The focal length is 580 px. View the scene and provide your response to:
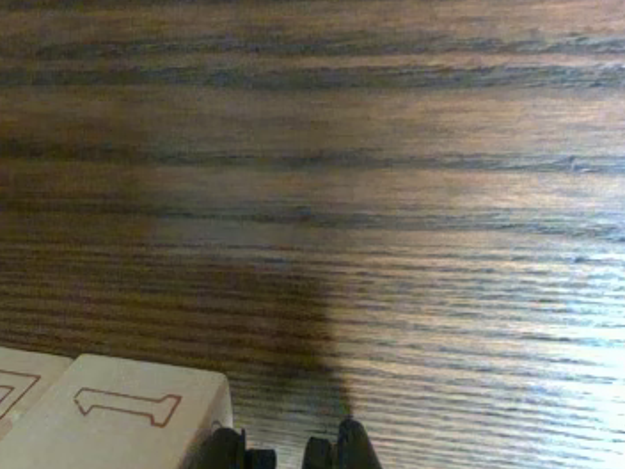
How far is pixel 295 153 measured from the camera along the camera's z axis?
8.3cm

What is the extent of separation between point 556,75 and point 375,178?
0.025m

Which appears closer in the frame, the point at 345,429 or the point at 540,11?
the point at 540,11

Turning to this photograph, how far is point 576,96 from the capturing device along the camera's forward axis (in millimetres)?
73

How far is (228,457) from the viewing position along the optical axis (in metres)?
0.079

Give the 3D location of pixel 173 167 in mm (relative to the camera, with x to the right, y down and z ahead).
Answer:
(-21, -10, 87)

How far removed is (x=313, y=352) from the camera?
0.095m

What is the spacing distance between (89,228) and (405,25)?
2.32 inches

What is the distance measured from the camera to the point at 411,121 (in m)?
0.078

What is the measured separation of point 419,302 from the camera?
0.289 ft

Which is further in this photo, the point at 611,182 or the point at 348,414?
the point at 348,414

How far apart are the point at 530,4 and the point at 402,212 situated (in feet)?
0.097

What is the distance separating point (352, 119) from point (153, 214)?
0.035 metres

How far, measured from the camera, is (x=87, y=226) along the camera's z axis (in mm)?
94

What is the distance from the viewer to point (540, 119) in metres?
0.075

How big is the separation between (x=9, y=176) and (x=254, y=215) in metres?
0.044

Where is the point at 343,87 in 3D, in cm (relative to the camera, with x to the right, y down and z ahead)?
(0.4, -1.9, 7.8)

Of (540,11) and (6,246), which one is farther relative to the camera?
(6,246)

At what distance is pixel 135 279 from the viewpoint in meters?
0.096

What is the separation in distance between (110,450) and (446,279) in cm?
5.7

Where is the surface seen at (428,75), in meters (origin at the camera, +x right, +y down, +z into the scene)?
(0.014, -0.020, 0.076)
